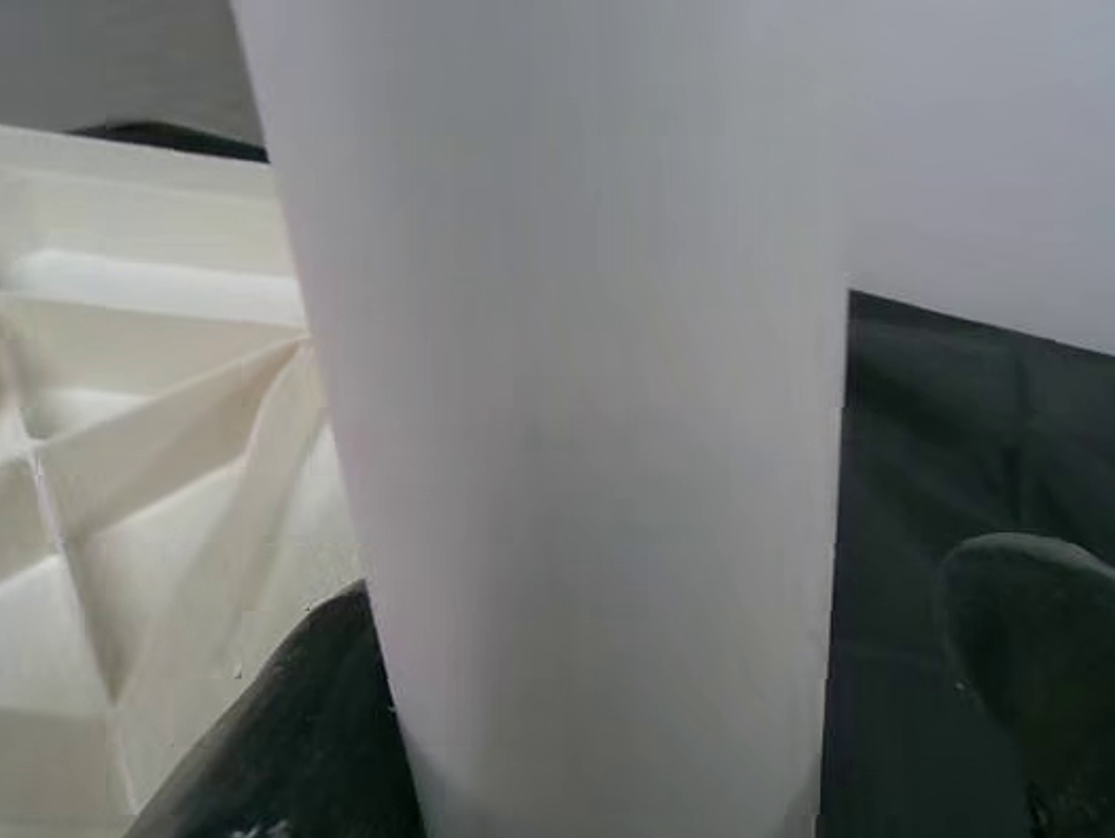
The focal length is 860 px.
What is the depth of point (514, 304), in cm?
5.4
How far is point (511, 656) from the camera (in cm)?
6.1
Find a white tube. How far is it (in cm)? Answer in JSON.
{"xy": [560, 206], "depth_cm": 5.3}
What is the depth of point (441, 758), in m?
0.068
